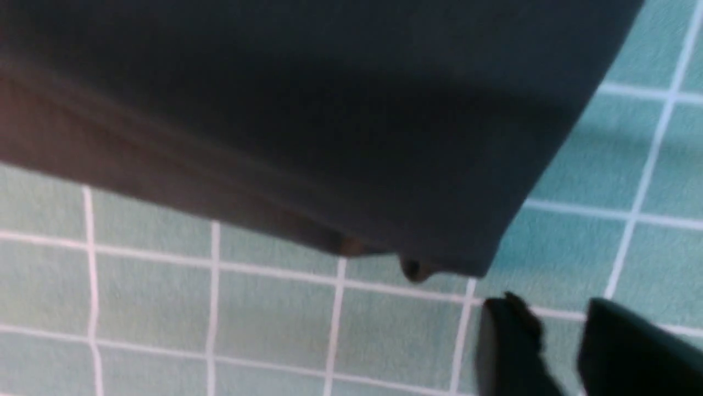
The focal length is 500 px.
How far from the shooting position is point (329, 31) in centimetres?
11.6

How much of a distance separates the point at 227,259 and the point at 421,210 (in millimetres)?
84

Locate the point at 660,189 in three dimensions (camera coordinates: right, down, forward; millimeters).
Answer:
(97, -6, 163)

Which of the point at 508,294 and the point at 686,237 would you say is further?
the point at 686,237

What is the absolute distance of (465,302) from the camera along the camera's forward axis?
0.182 metres

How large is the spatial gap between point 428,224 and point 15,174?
0.151 meters

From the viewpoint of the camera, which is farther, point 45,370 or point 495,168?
point 45,370

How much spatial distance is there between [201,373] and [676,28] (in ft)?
0.675

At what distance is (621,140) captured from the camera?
159 mm

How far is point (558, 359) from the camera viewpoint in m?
0.186

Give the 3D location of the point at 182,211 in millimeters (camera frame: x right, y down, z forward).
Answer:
(-64, 2, 177)

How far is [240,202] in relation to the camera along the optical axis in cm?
17.1

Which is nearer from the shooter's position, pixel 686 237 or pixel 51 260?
pixel 686 237

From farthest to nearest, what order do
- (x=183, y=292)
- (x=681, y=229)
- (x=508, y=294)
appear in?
1. (x=183, y=292)
2. (x=681, y=229)
3. (x=508, y=294)

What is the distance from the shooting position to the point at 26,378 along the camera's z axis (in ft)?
0.695

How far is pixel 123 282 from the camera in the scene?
0.633ft

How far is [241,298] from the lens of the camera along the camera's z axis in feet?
0.625

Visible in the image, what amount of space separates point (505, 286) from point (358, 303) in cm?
5.4

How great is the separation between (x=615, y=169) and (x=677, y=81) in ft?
0.102

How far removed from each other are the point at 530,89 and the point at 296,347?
13.0 cm

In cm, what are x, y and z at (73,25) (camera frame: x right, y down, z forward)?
(-6.7, -4.2, 11.7)

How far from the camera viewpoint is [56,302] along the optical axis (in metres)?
0.198

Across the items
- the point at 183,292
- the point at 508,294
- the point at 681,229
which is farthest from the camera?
the point at 183,292
